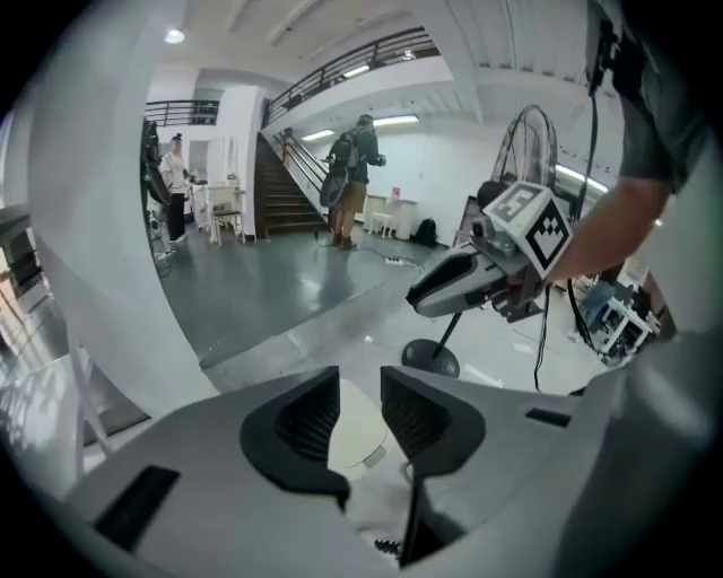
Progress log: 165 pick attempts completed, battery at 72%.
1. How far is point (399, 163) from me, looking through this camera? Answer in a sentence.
Relative to the camera, point (399, 163) sits at a depth of 2.98 m.
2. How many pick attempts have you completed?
165 pick attempts
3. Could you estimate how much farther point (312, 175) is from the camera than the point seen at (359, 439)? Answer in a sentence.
The additional distance from the camera to point (312, 175), beyond the point seen at (359, 439), is 2.81 m.
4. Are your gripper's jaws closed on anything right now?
No, the jaws are open and don't appear to be gripping anything.
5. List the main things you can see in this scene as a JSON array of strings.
["gripper jaws", "second handheld gripper with black-and-white markers", "standing fan", "staircase", "railing", "people", "backpack", "white table", "power strip", "ceiling lights"]
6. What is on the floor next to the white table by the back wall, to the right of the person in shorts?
A black backpack or bag is on the floor next to the white table.
